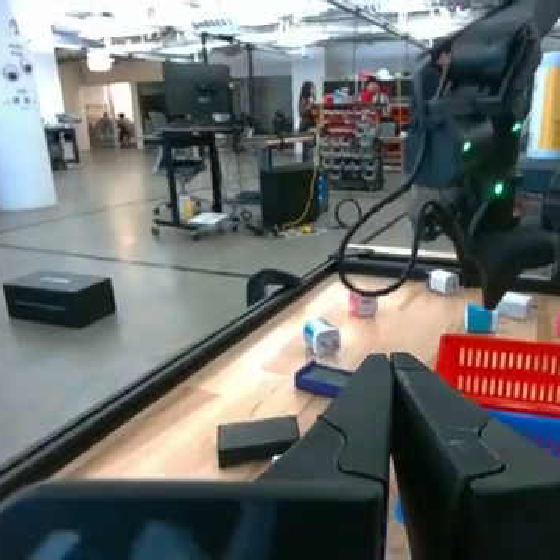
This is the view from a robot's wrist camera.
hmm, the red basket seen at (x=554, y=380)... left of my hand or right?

Right, judging by the image.

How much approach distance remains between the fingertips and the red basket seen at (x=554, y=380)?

About 11.3 inches along the axis.

